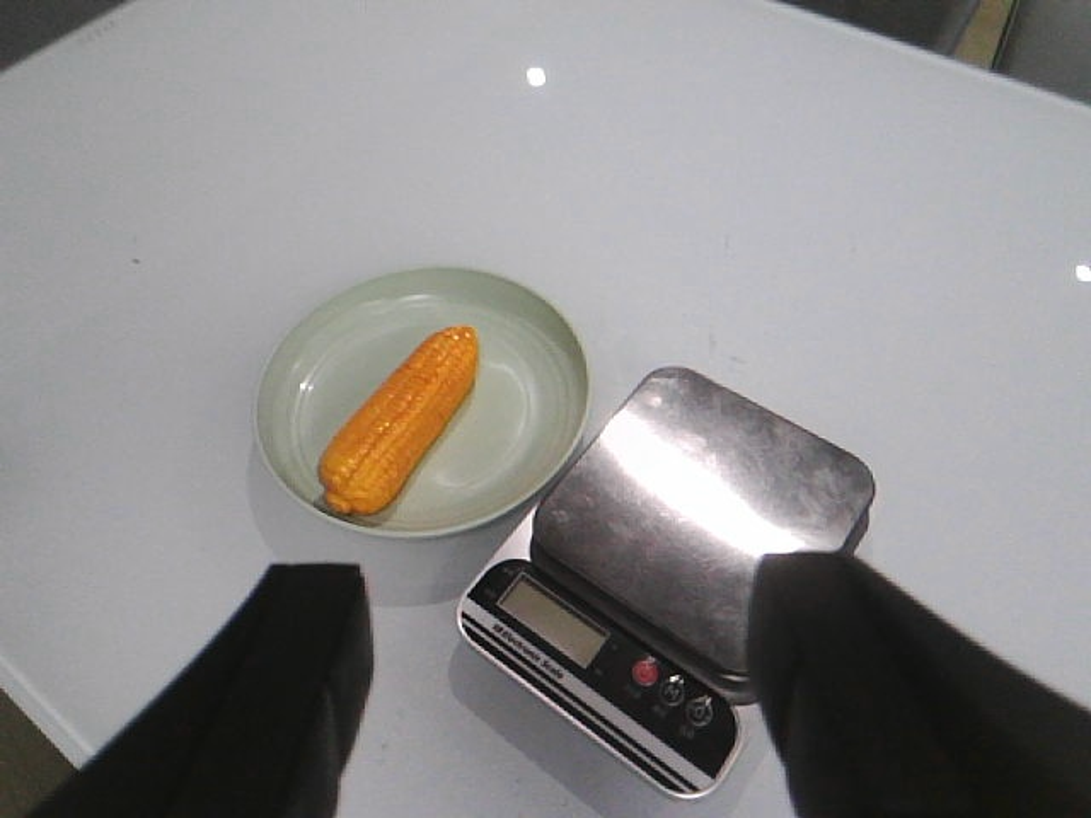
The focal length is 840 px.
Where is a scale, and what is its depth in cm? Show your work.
Location: (611, 604)
Opposite edges: (569, 719), (787, 420)
Apparent size = √((787 − 569)² + (719 − 420)²) = 370 px
Physical size ≈ 19.4 cm
Depth = focal length × physical size / apparent size = 840 × 19.4 / 370 = 44.0 cm
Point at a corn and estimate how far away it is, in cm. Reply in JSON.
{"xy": [380, 443], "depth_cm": 44.6}
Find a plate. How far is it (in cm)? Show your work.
Location: (517, 430)
Opposite edges: (256, 402), (587, 402)
Apparent size = 587 − 256 = 331 px
Physical size ≈ 19.3 cm
Depth = focal length × physical size / apparent size = 840 × 19.3 / 331 = 49.0 cm
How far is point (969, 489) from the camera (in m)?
0.474
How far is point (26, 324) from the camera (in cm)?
56.9
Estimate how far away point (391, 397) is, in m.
0.467
